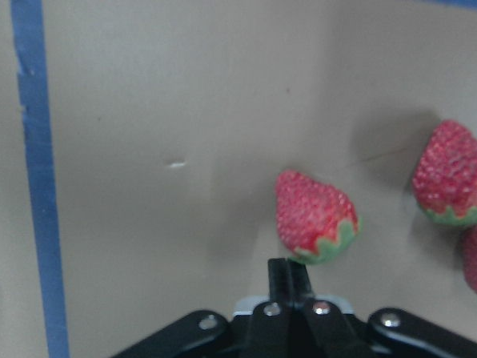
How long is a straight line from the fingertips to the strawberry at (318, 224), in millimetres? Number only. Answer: 40
